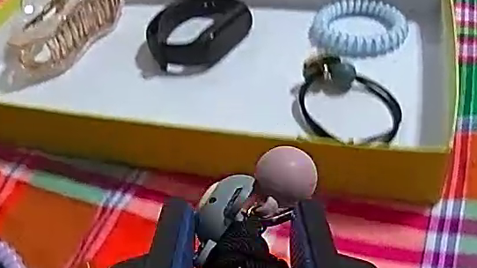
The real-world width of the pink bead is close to 1.5 cm.
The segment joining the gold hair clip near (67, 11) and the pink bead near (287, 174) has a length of 22.7 cm.
